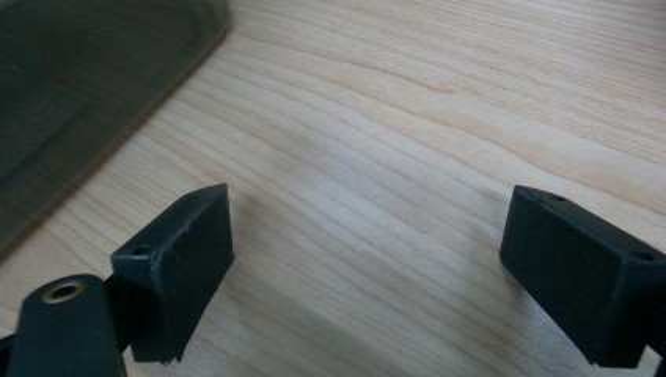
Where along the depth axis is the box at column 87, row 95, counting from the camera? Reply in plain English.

In this image, the depth of the box at column 87, row 95 is roughly 11.4 cm.

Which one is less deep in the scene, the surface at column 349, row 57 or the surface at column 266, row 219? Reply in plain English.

Depth-wise, of the surface at column 349, row 57 and the surface at column 266, row 219, the nearer is the surface at column 266, row 219.

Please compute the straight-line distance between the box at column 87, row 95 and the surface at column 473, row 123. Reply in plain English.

The actual distance between the box at column 87, row 95 and the surface at column 473, row 123 is close to 13.4 cm.

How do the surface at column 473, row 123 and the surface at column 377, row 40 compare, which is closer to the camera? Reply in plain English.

The surface at column 473, row 123 and the surface at column 377, row 40 differ in depth, and the closer of them is the surface at column 473, row 123.

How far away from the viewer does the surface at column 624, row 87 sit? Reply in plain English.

The estimated depth of the surface at column 624, row 87 from the camera is 12.8 cm.

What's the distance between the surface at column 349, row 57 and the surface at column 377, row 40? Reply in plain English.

Taking depth into account, the surface at column 349, row 57 and the surface at column 377, row 40 are 1.6 cm apart.

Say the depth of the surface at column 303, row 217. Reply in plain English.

As far as I can tell, the surface at column 303, row 217 is 11.0 cm from the camera.

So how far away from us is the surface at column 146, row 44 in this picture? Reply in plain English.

The distance between the lens and the surface at column 146, row 44 is 12.4 cm.

